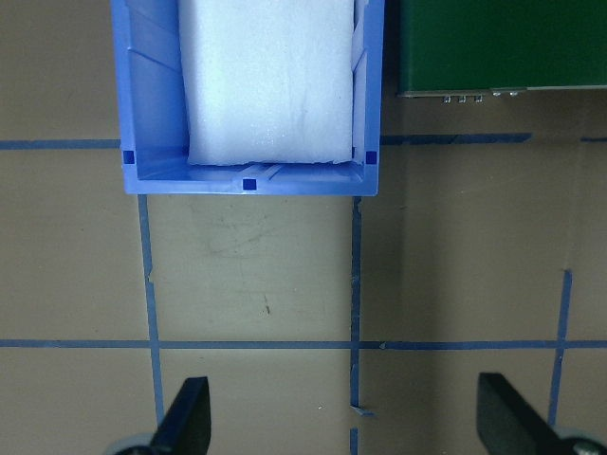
Between point column 172, row 410 and point column 342, row 336, the one that lies farther from the camera is point column 342, row 336.
The nearer to the camera, of point column 476, row 14 and point column 406, row 153, is point column 476, row 14.
By my estimate, point column 318, row 409 is fifty-four centimetres from the camera.
From where the picture was taken, point column 254, row 291 is about fifty-one centimetres away.
